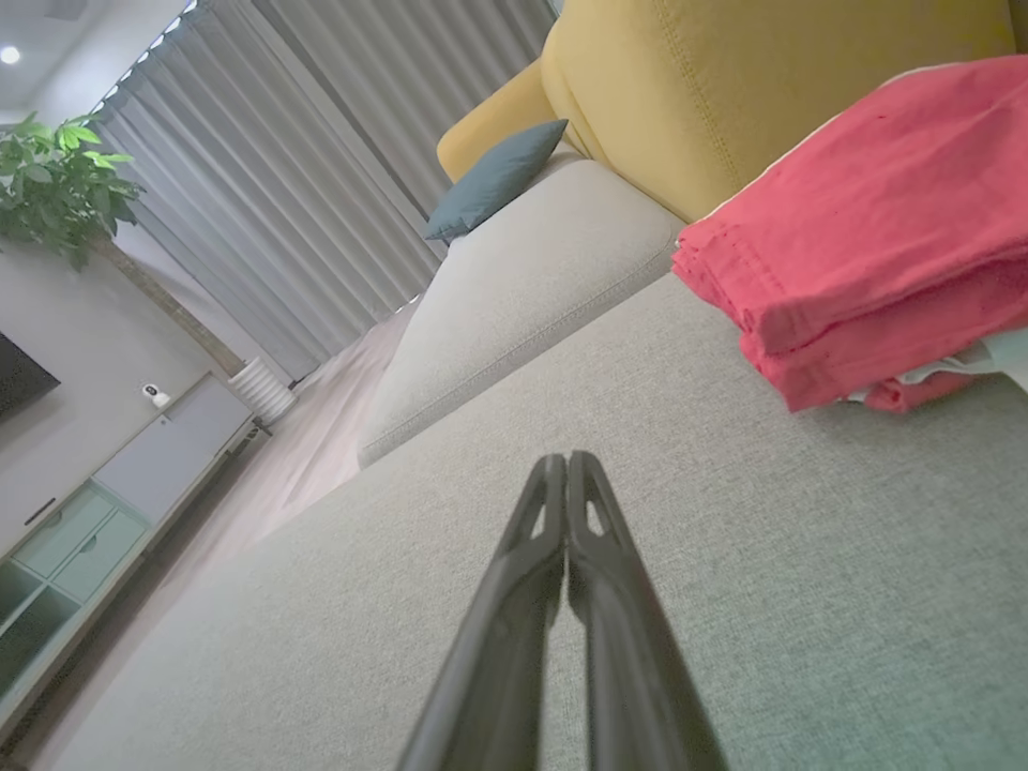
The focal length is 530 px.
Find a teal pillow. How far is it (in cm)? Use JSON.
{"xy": [497, 180], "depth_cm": 160.9}
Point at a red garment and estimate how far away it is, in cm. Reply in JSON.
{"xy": [1019, 185], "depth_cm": 16.0}
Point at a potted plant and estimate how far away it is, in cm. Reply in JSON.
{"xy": [63, 194], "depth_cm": 263.7}
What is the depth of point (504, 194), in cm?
161.2
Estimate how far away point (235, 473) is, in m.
2.892
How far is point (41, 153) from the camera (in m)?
2.598
